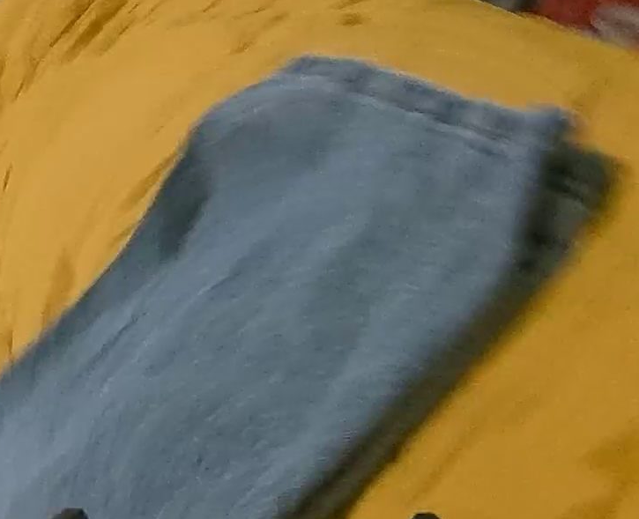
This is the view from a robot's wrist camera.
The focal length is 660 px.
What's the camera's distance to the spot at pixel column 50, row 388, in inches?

12.4 in

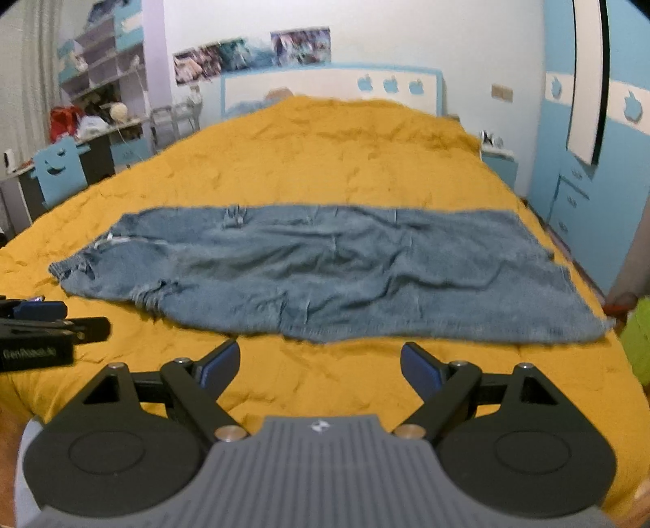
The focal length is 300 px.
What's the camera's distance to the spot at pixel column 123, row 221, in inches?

25.7 in

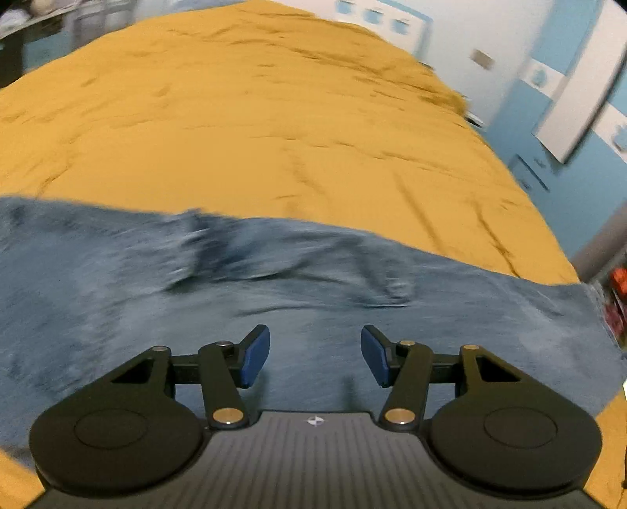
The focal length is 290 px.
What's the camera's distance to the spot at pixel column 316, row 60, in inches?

34.1 in

